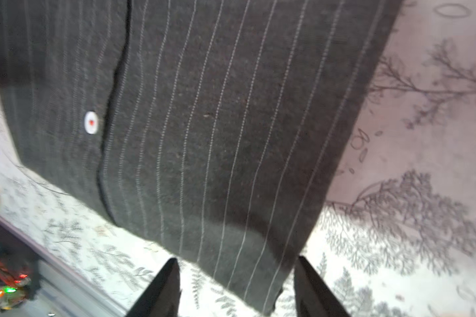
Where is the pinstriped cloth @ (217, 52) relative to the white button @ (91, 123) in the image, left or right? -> right
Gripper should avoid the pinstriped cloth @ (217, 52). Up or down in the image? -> down
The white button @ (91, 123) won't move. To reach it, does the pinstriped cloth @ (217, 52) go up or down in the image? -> down
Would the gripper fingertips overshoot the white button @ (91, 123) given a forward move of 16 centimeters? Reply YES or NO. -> YES
